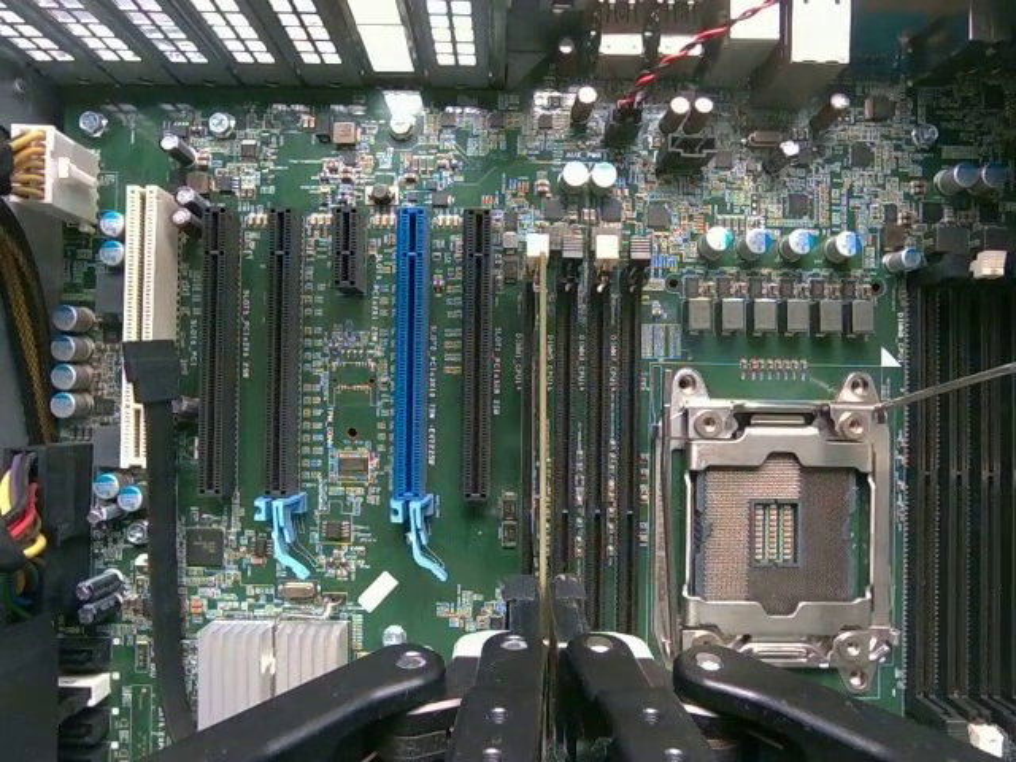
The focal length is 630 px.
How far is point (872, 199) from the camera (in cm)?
20.4
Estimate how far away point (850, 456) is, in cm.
19.7
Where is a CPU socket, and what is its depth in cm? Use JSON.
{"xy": [773, 496], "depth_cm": 19.9}
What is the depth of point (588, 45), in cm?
19.6
